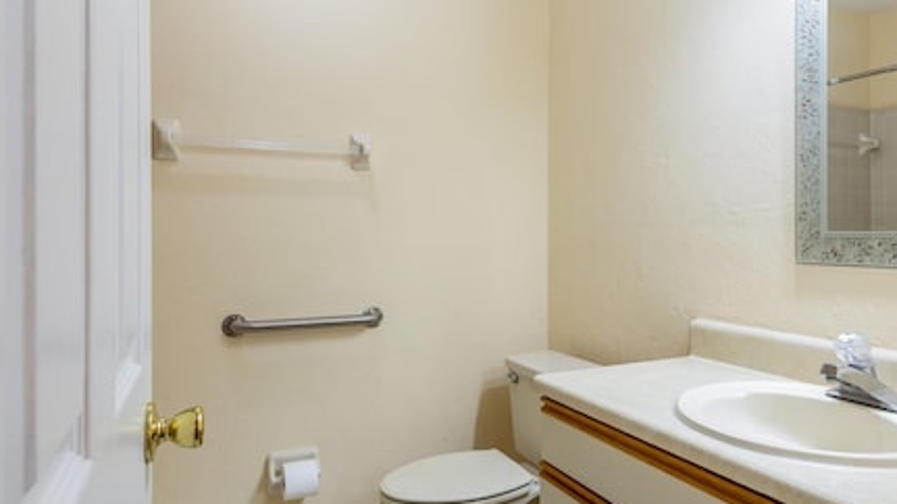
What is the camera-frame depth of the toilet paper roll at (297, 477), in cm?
179.4
